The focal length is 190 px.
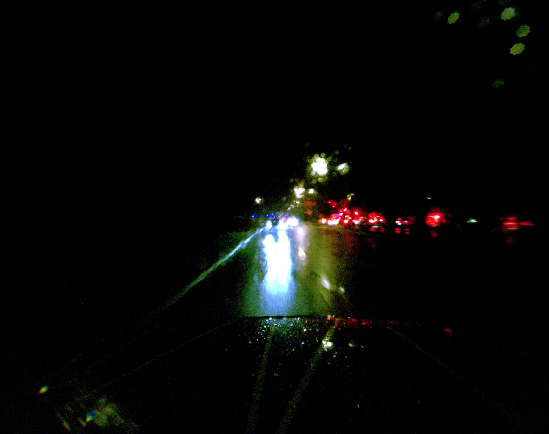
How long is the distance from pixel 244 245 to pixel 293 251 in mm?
4020

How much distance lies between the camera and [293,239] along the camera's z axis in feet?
51.0

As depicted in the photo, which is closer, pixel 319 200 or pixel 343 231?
pixel 343 231

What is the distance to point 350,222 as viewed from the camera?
30.3 m

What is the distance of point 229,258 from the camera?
27.8 feet

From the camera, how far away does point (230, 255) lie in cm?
902

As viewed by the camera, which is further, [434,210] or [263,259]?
[434,210]

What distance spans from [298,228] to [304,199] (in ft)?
67.7

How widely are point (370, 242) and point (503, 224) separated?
39.0 ft

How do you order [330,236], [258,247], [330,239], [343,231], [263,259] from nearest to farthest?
[263,259], [258,247], [330,239], [330,236], [343,231]

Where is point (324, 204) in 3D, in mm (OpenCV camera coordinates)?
(13297, -4005, 52413)

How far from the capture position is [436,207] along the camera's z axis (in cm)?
4818

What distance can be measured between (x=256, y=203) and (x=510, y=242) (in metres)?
54.1

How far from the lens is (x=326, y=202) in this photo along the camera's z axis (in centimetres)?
6214

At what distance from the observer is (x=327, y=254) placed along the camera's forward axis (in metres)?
8.75

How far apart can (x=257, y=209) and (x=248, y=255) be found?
172 feet

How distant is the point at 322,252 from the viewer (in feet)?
30.5

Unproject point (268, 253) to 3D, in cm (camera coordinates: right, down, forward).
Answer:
(-35, 168, 948)

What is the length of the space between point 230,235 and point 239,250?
7451 millimetres

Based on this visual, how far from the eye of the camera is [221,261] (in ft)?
24.4

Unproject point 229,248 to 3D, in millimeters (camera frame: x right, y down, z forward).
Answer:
(-2341, 1515, 9868)

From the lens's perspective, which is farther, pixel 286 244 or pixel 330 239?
pixel 330 239

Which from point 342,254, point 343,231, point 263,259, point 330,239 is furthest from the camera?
point 343,231
